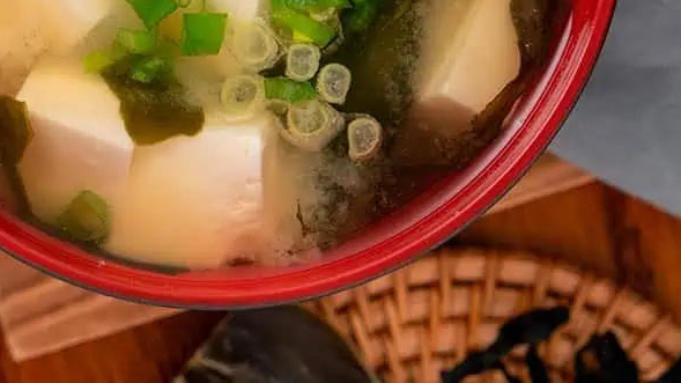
Quick check: how far is the dark green seaweed piece located at <153, 105> from the wooden serving board located at <95, 315> in cm? Round it. Use a full sentence. -> The vector from the dark green seaweed piece located at <153, 105> to the wooden serving board located at <95, 315> has a length of 5 cm.
Give me the depth of the wooden serving board located at <95, 315>. I need it in cm. Round it. Use a full sentence. -> From the lens, the wooden serving board located at <95, 315> is about 32 cm away.
Checking: how far is the dark green seaweed piece located at <153, 105> from my camera right now in cm? Round it. Use a full sentence. -> From the lens, the dark green seaweed piece located at <153, 105> is about 28 cm away.
